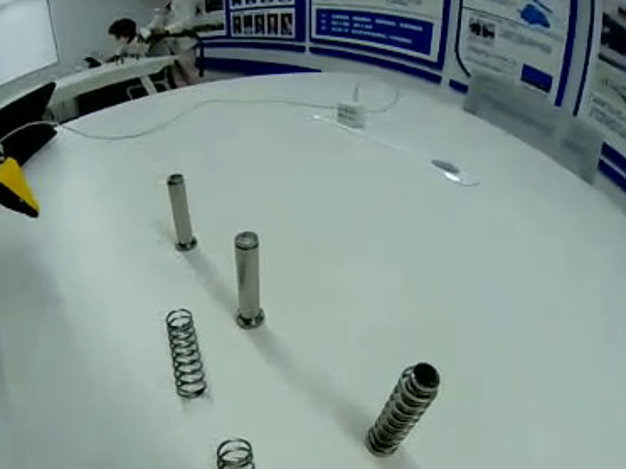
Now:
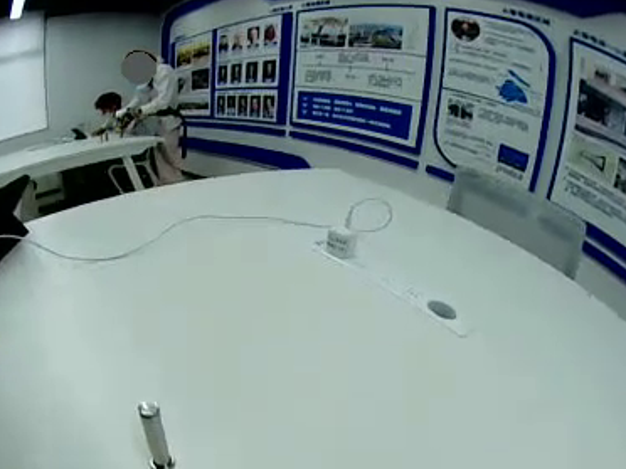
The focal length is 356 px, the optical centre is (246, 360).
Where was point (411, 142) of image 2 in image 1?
[433, 57]
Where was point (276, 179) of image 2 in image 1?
[292, 77]
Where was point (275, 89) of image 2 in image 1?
[292, 7]
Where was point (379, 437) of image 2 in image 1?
[379, 234]
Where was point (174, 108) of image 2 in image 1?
[189, 30]
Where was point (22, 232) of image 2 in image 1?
[48, 133]
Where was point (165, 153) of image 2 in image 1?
[183, 71]
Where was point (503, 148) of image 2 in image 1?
[527, 68]
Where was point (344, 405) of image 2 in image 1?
[346, 211]
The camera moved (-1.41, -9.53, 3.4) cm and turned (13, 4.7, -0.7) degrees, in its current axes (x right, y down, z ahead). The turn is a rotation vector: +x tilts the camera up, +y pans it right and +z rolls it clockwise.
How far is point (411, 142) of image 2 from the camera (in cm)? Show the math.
In image 1: (433, 57)
Lens distortion: too large to triangulate
Estimated depth ~ 172.7 cm
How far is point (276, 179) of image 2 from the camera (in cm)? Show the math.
In image 1: (292, 77)
Lens distortion: too large to triangulate
Estimated depth ~ 85.9 cm
